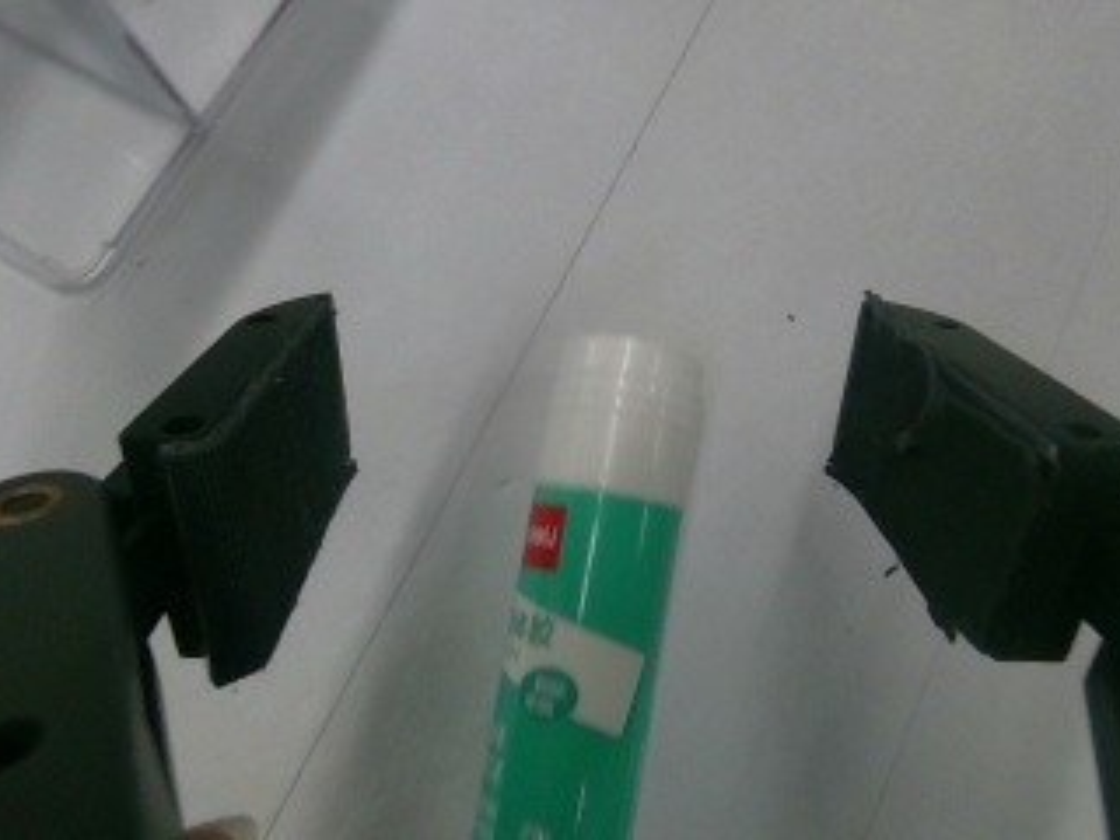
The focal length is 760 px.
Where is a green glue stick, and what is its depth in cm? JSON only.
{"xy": [586, 621], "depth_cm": 11.4}
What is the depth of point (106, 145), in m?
0.158
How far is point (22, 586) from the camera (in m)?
0.063
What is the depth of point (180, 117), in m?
0.159
